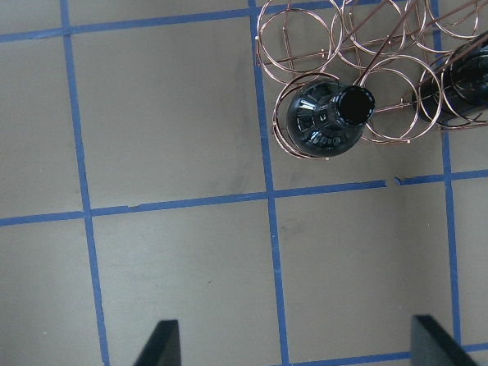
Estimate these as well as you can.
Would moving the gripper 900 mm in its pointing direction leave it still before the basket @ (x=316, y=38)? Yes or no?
No.
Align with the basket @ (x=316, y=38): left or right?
Right.
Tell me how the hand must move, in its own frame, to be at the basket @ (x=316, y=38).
Right by 54 mm, then up by 219 mm, then forward by 356 mm.
